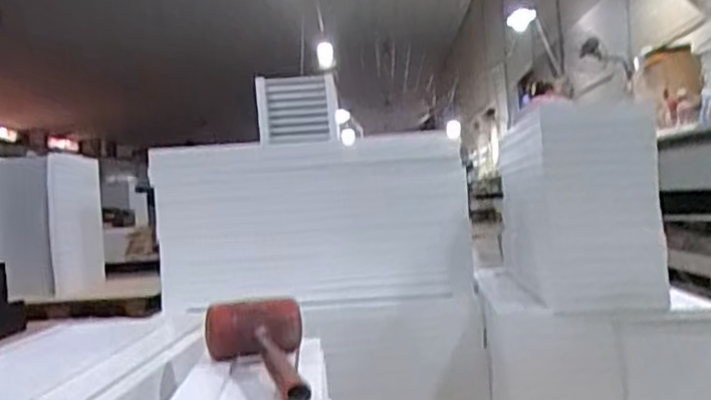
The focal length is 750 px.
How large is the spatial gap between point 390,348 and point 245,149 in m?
0.421

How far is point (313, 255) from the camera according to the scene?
4.309ft

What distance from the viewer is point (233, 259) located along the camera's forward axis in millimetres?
1322

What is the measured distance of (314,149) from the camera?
1.269 metres

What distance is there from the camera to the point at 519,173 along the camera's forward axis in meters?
1.195

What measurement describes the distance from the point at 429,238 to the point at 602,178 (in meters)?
0.395

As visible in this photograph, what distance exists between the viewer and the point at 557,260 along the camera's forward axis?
986 mm

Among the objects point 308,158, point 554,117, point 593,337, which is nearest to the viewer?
point 593,337

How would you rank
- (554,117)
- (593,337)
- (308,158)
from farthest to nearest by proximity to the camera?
(308,158)
(554,117)
(593,337)

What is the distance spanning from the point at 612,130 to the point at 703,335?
27.8 cm

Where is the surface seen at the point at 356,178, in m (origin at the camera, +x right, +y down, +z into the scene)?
(0.001, -0.036, 1.257)

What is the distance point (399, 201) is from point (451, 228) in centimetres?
10.3

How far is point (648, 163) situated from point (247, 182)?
0.663 metres

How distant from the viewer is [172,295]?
130.1cm

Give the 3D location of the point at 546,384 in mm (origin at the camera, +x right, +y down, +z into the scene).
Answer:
(248, 239, 967)

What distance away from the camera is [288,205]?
1.297 metres

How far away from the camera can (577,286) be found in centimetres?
95.9

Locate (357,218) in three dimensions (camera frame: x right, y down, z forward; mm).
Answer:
(3, 32, 1273)

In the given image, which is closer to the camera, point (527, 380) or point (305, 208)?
point (527, 380)

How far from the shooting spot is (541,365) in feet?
3.170

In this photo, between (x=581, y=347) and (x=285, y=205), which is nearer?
(x=581, y=347)

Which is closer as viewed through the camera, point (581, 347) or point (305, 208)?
point (581, 347)

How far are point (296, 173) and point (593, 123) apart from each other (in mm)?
512
